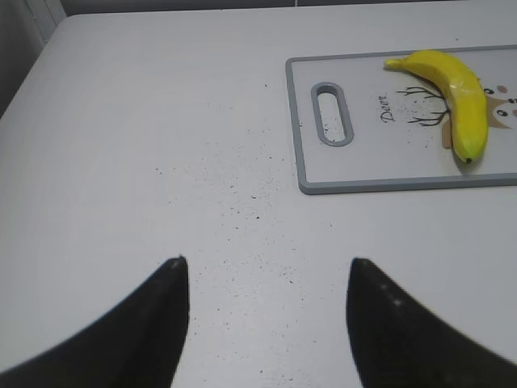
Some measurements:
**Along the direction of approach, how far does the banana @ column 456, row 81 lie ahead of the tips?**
35.8 cm.

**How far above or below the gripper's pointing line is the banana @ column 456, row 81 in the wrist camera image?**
Up by 2.2 cm.

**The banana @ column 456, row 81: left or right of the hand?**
Right.

